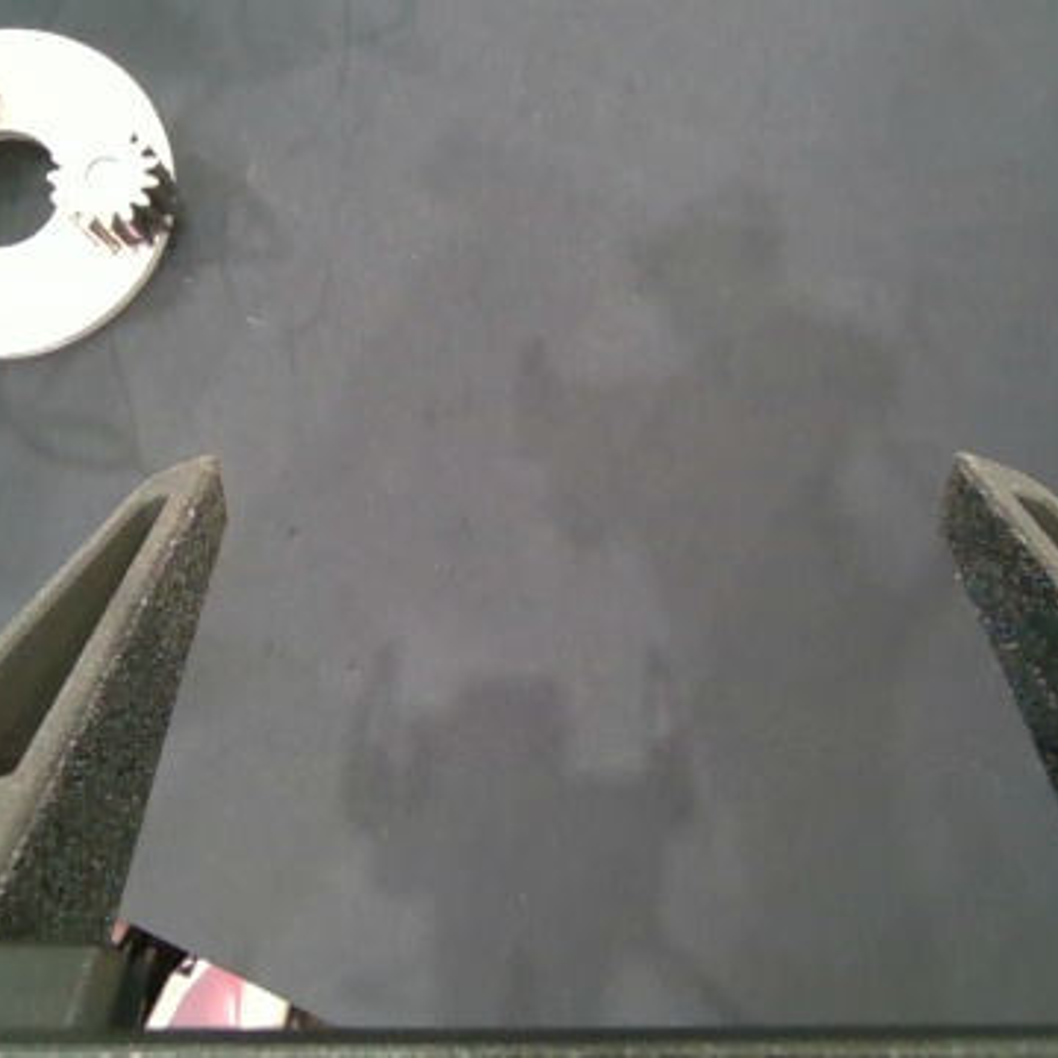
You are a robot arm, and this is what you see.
From this photo, how wide is the silver planetary gear at (113, 180)? Reply in plain English.
Just about 4.5 cm.

The silver planetary gear at (113, 180) — depth? Reply in plain English.
The depth is 38.0 cm.

